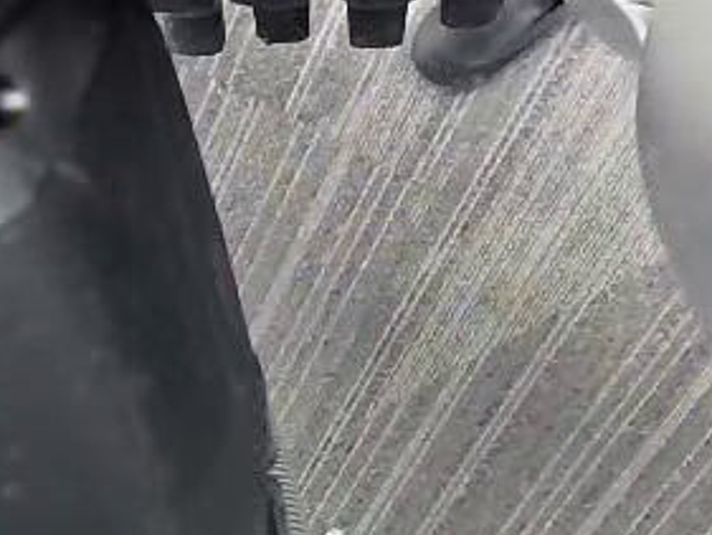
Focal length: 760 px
Can you tell if the floor at pixel (497, 333) is more than 13 inches away from the camera? (Y/N)
Y
Can you tell if point (363, 100) is more than 10 inches away from the camera? (Y/N)
Y
Can you tell if point (302, 100) is more than 30 inches away from the camera? (Y/N)
N
Can you tell if point (609, 333) is more than 60 inches away from the camera? (Y/N)
N
Can you tell if point (523, 455) is more than 20 inches away from the camera? (Y/N)
Y
Can you tell if point (703, 163) is more than 3.2 inches away from the camera? (Y/N)
Y
